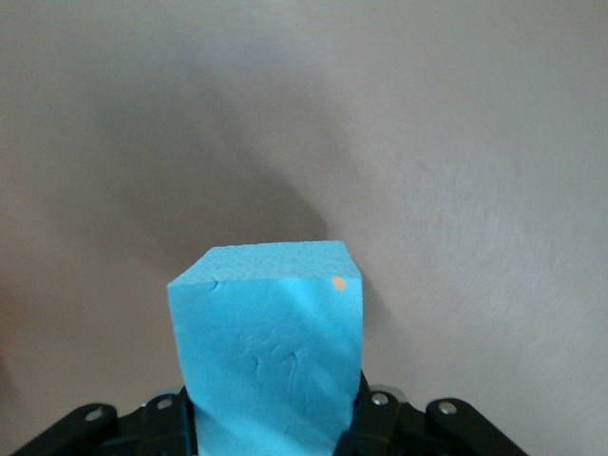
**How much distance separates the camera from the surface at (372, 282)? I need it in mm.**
around 194 mm

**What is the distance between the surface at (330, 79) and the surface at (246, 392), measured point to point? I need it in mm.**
around 143 mm

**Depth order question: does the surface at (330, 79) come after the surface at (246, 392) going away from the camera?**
yes

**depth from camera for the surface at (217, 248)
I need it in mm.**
around 157 mm

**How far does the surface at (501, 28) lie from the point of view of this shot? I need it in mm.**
around 166 mm

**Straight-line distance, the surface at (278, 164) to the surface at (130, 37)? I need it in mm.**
around 100 mm

